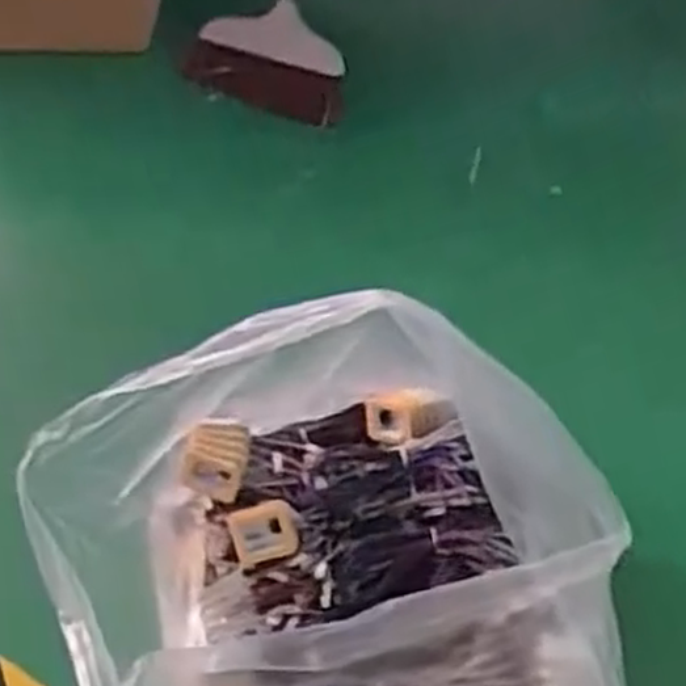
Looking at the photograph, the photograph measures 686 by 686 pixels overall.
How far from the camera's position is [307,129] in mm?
2325

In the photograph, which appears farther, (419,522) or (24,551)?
(24,551)

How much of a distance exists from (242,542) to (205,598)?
90mm

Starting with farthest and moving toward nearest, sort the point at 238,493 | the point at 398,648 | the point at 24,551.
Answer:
the point at 24,551 → the point at 238,493 → the point at 398,648

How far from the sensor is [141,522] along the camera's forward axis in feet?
4.823

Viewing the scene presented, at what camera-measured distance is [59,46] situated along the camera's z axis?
8.200 ft

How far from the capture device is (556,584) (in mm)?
1277

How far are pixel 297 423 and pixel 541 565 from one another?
436 mm

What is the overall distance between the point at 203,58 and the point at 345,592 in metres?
1.361

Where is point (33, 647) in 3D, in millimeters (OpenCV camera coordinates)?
(-649, 637, 2051)

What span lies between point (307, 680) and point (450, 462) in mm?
346

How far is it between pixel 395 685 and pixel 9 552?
1.088 metres

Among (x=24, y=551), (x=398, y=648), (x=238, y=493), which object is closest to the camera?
(x=398, y=648)

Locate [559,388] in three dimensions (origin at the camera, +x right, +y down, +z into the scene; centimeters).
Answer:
(47.5, 10.5, 228.8)

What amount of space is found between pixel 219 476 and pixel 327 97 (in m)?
1.100

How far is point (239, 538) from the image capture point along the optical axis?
1334mm

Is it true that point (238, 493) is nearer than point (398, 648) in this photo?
No

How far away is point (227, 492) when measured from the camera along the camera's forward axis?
54.85 inches

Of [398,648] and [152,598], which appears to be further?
[152,598]

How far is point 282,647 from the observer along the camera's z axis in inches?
48.62

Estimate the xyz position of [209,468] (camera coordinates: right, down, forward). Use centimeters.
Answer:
(-18.4, 17.3, 138.2)

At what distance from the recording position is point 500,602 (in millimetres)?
1277

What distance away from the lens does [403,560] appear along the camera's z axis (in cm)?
135.8
